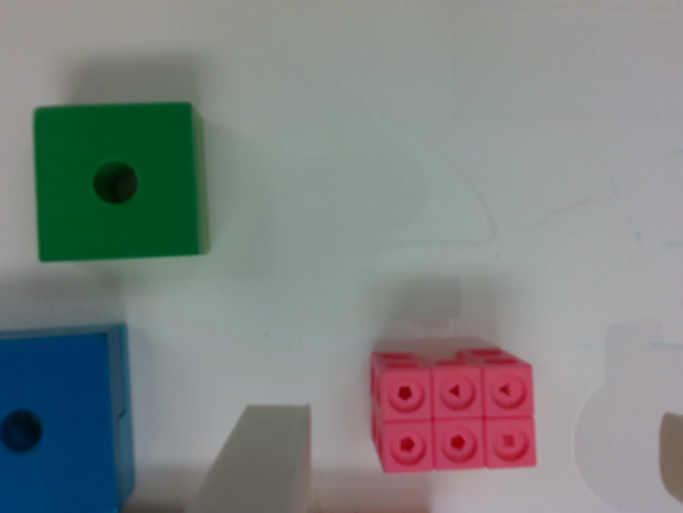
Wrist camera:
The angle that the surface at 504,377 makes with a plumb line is 82°.
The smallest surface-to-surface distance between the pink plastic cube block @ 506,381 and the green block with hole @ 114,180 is 5 inches.
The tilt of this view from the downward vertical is 3°.
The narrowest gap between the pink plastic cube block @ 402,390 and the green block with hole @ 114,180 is 3 inches.
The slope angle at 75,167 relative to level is 1°.
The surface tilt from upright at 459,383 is 81°.
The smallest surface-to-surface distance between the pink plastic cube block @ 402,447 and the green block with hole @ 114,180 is 4 inches.
